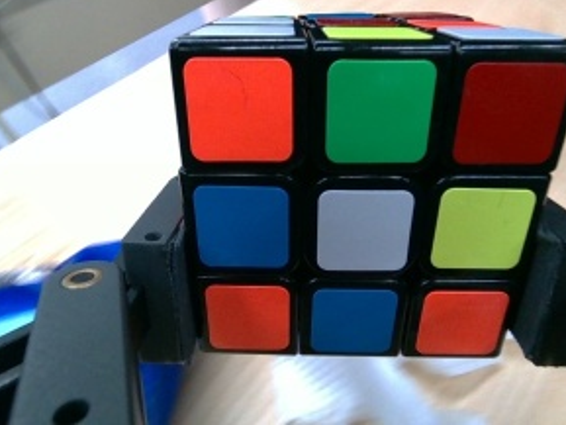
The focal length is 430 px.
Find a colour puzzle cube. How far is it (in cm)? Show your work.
Pixel: (375, 124)
Endpoints: (181, 184), (547, 184)
Span in pixels = 547 - 181 = 366 px
Physical span ~ 6.2 cm
Distance from the camera = focal length * physical span / span in pixels = 430 * 6.2 / 366 = 7.3 cm
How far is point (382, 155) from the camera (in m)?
0.069
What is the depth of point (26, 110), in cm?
138.9
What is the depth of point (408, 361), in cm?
17.6
